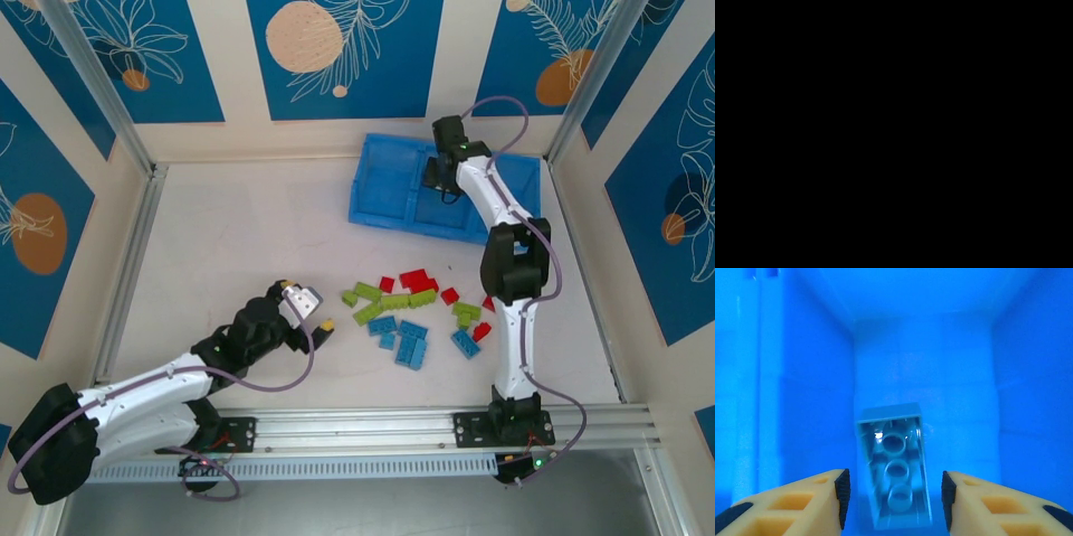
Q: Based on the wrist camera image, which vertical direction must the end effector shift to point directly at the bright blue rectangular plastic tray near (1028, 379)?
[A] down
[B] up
B
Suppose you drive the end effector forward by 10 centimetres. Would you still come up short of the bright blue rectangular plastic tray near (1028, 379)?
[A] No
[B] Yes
A
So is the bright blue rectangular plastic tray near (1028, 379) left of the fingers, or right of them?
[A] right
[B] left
A
